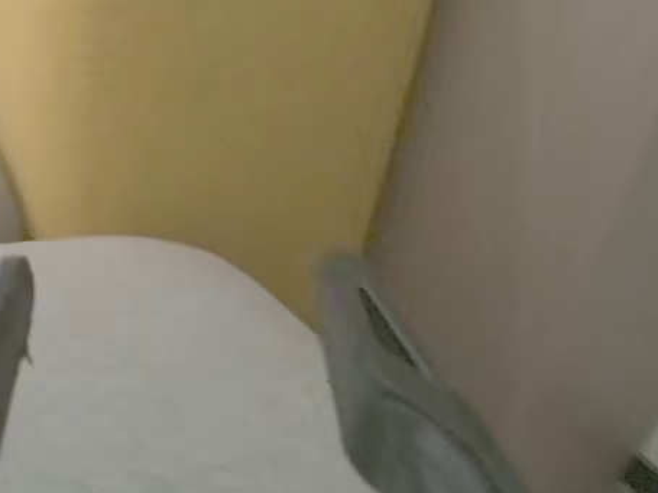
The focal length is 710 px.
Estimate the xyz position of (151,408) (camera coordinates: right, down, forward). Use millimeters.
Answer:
(-77, 71, 305)

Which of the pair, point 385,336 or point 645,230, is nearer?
point 385,336

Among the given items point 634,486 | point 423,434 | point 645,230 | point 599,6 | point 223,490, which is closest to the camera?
point 423,434

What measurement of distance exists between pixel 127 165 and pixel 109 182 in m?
0.020

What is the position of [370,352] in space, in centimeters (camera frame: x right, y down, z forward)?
(0.4, 1.2, 8.5)

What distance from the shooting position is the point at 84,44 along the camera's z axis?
45.2cm

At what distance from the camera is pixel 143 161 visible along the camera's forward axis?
50.0cm

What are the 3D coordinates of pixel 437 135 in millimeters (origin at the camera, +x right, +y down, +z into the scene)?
(89, -96, 646)

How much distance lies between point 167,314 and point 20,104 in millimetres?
265

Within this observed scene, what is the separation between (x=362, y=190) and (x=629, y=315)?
235 mm

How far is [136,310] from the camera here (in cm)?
36.7

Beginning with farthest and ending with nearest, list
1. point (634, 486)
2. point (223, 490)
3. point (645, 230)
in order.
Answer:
1. point (634, 486)
2. point (645, 230)
3. point (223, 490)

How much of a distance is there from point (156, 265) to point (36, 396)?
0.140 metres

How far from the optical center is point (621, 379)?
71.1cm

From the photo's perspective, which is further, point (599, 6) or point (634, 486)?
point (634, 486)

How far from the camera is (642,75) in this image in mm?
509

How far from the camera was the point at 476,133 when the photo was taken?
0.615m

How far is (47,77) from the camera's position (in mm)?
484

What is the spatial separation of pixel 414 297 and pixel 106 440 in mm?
457

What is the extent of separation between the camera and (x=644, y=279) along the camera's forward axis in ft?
2.050

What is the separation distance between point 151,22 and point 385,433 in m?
0.427

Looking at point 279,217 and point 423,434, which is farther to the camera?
point 279,217

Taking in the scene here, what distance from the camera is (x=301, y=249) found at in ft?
2.097
